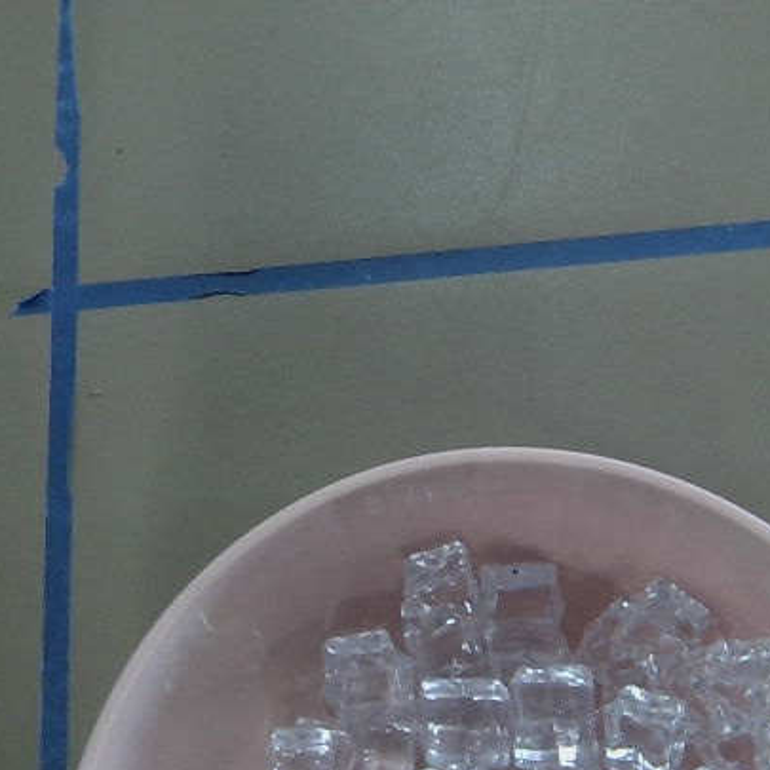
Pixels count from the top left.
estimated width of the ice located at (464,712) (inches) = 1
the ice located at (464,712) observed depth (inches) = 10
